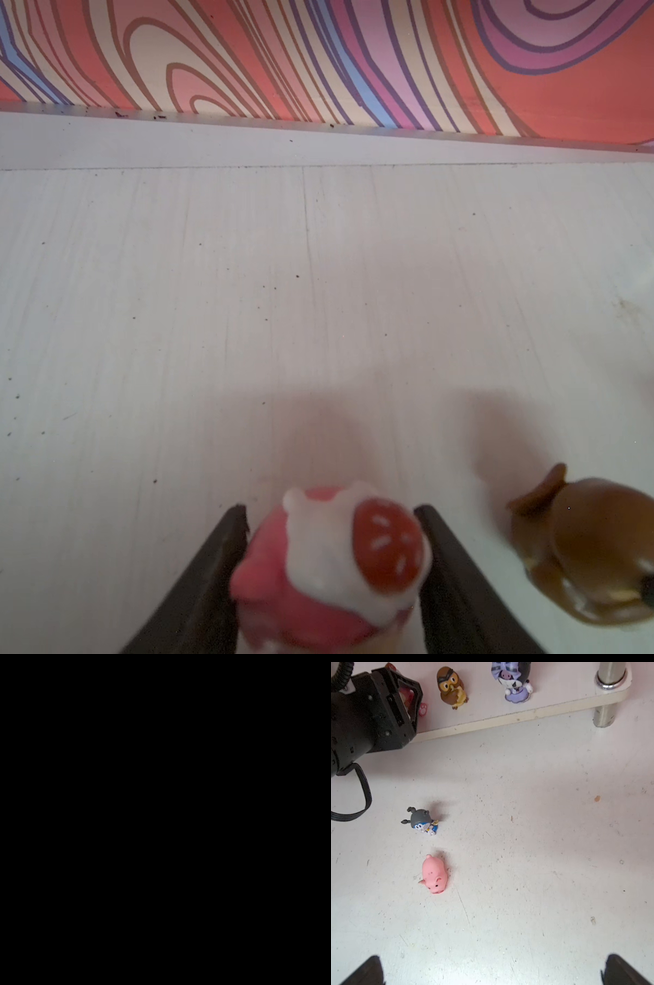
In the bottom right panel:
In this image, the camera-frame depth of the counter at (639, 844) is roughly 27.3cm.
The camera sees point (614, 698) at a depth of 26.7cm.
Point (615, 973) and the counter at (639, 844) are 22.8cm apart.
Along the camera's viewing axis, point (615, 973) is 8.5cm out.
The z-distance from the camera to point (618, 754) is 30.8cm.
